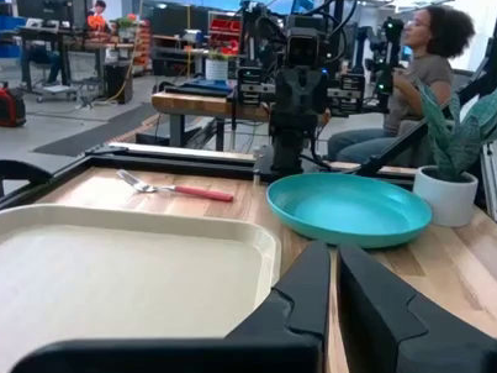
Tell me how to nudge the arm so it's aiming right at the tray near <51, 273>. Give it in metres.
0.274 m to the left, then 0.163 m down.
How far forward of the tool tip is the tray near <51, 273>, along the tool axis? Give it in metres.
~0.259 m.
